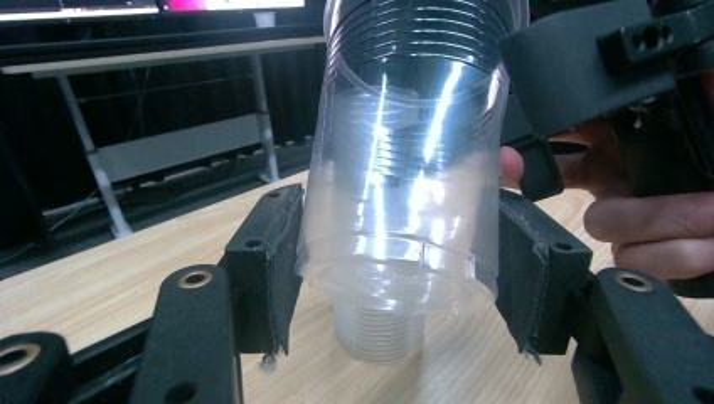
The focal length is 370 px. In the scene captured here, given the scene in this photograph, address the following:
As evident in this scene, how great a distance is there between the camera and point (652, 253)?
0.162 metres

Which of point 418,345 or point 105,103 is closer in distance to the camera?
point 418,345

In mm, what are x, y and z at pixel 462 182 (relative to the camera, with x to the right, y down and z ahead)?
(22, -4, 78)

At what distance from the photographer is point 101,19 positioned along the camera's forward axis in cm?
145.2

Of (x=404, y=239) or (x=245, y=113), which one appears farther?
(x=245, y=113)

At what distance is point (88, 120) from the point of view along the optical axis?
1.679 metres

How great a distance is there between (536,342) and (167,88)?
6.888 feet

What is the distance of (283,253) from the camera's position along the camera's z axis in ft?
0.265

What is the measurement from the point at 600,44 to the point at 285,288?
88mm

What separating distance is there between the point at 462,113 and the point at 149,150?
174.2 centimetres

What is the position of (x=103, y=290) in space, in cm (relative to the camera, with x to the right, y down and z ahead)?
(-24.3, 8.4, 34.8)

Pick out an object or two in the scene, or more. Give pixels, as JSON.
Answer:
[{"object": "clear cup", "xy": [404, 169]}]

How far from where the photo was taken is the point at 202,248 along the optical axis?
1.337 ft

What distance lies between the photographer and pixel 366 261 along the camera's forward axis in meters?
0.074

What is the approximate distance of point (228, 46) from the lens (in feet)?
3.627

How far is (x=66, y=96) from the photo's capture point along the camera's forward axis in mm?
1299

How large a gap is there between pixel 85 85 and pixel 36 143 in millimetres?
365

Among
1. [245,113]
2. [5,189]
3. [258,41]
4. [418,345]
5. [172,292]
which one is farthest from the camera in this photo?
[245,113]
